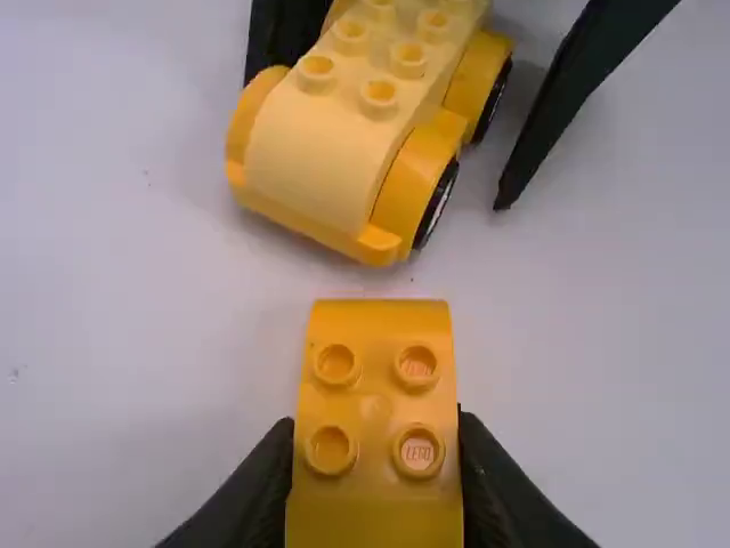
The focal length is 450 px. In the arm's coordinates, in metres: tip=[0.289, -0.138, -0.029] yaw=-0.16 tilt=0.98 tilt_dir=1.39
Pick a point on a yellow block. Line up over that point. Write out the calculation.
Yellow block: at (376, 482)
Going straight down, the gripper lands at: (377, 440)
Offset right in the image ≈ -0.001 m
Offset up in the image ≈ -0.009 m
Image right, in the arm's axes = (cos(yaw), sin(yaw)) = (cos(-0.16), sin(-0.16)) = (0.987, -0.159)
Image up, in the arm's axes = (-sin(yaw), cos(yaw)) = (0.159, 0.987)
Move = offset right × image right + offset up × image up = -0.001 × (0.987, -0.159) + (-0.009) × (0.159, 0.987) = (-0.002, -0.009) m
Goal = tip + move = (0.289, -0.138) + (-0.002, -0.009) = (0.287, -0.147) m
Distance to move = √((-0.002)² + (-0.009)²) = 0.009 m
Already lined up (within 0.02 m)? 0.009 < 0.02, so yes
